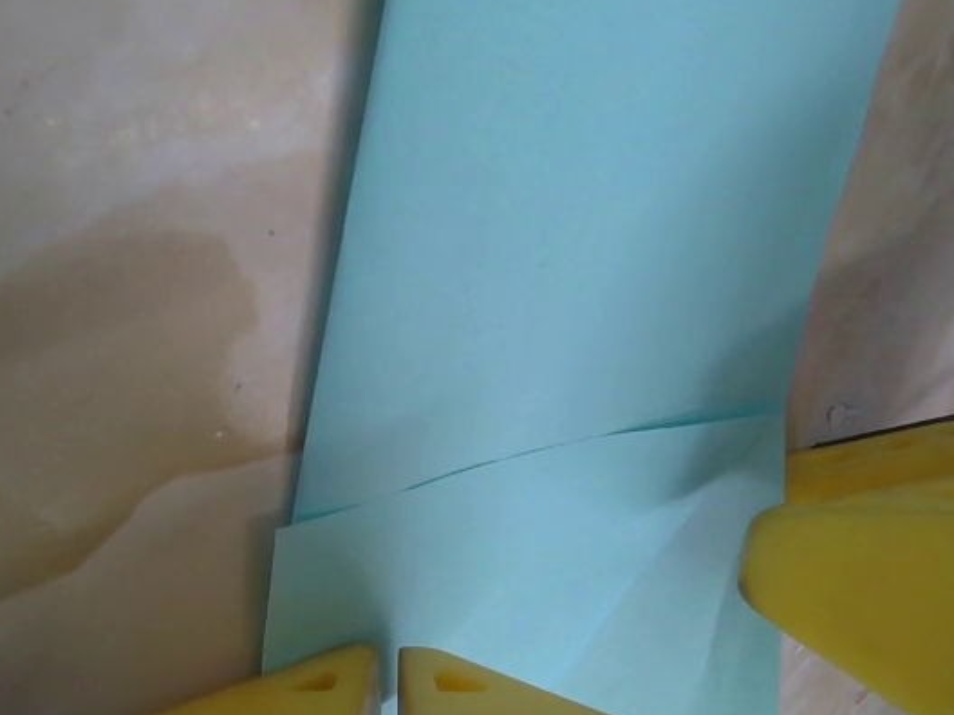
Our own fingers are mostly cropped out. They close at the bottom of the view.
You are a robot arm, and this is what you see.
The paper located at (573, 566), left of the hand or right of it? right
What vertical jog, in the gripper frame, puts the fingertips in line with the paper located at (573, 566)? (in inches) 0.1 inches up
In the direction the gripper is pointing, how far off is the paper located at (573, 566)? (in inches) 0.8 inches
